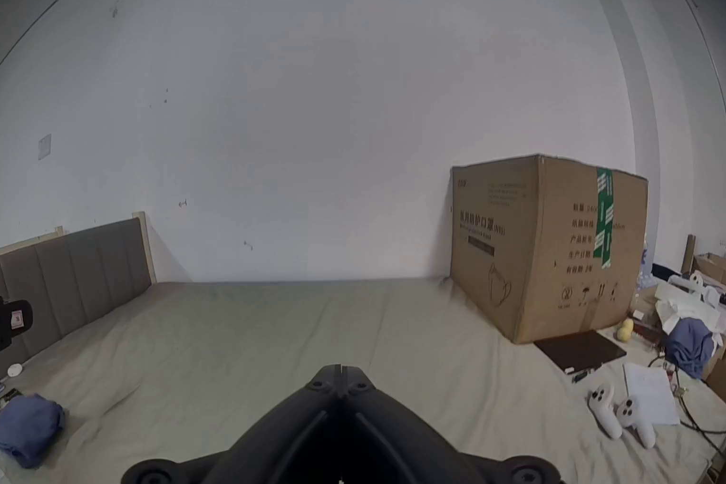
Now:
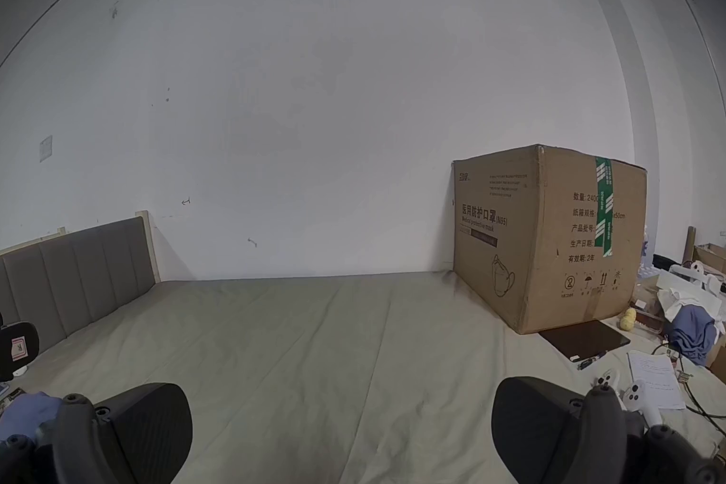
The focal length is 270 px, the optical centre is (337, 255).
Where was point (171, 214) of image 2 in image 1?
[168, 215]
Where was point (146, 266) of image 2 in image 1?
[142, 267]
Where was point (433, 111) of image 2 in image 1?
[432, 116]
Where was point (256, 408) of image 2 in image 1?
[247, 415]
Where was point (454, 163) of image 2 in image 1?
[453, 169]
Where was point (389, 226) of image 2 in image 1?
[386, 231]
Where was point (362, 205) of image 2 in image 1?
[359, 210]
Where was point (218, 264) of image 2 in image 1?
[214, 266]
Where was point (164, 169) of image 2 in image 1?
[162, 170]
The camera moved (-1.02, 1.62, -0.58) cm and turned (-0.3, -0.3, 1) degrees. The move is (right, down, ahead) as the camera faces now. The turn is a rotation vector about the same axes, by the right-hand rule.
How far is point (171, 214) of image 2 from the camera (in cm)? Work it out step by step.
In image 1: (168, 215)
Lens distortion: too large to triangulate
Estimated depth ≈ 119.8 cm
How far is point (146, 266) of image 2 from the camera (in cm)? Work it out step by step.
In image 1: (142, 267)
Lens distortion: too large to triangulate
Estimated depth ≈ 115.5 cm
